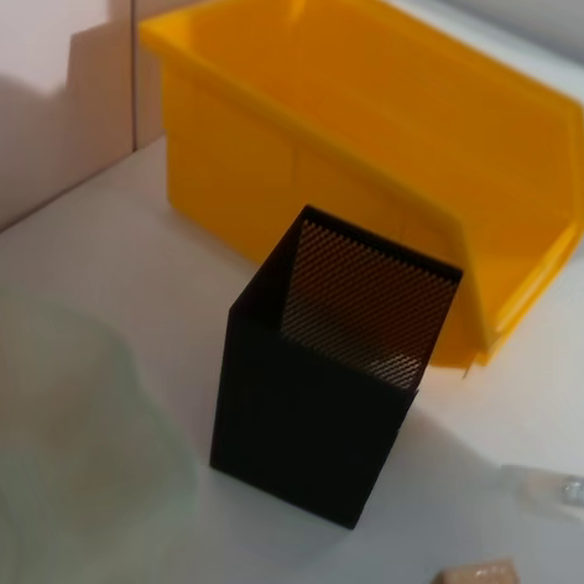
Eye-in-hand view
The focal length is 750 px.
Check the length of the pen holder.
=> Approx. 4.9 inches
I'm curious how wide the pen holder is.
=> Approx. 2.8 inches
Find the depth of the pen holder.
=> Approx. 13.7 inches
